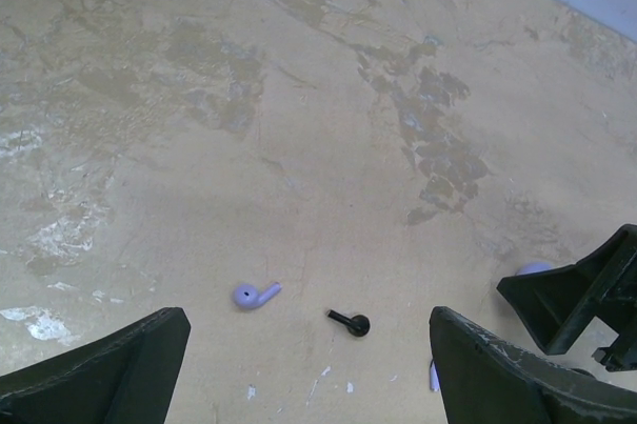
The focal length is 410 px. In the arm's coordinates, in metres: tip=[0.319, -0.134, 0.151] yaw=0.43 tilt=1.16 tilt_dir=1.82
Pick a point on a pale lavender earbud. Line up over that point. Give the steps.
Pale lavender earbud: at (247, 298)
Going straight down, the gripper lands at: (232, 341)
Gap right in the image ≈ 0.006 m
Gap up in the image ≈ 0.028 m
Image right, in the arm's axes = (cos(yaw), sin(yaw)) = (cos(0.43), sin(0.43)) = (0.909, 0.417)
Image up, in the arm's axes = (-sin(yaw), cos(yaw)) = (-0.417, 0.909)
Move = gap right × image right + gap up × image up = 0.006 × (0.909, 0.417) + 0.028 × (-0.417, 0.909) = (-0.006, 0.028) m
New position = tip + move = (0.319, -0.134) + (-0.006, 0.028) = (0.313, -0.106) m
Distance to move = √((-0.006)² + 0.028²) = 0.029 m
Already lined up (within 0.02 m)? 0.029 ≥ 0.02, so no
